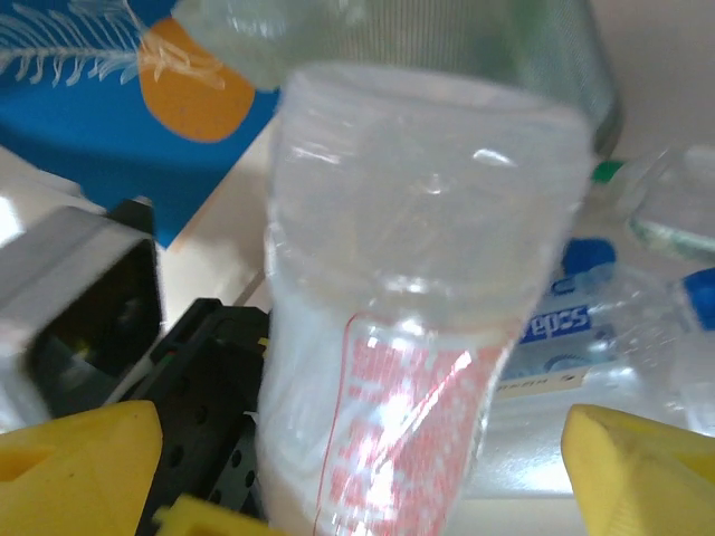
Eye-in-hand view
[INFO] depth margin the point at (671, 109) over the point at (237, 420) (centimetres): 18
[INFO] nearer of the point at (555, 518) and the point at (171, 124): point at (555, 518)
[INFO] depth of the point at (174, 206) (centimetres): 64
[INFO] camera-to-point at (222, 137) distance (centimetres): 64
[INFO] depth reading for the point at (99, 188) (centimetres): 59
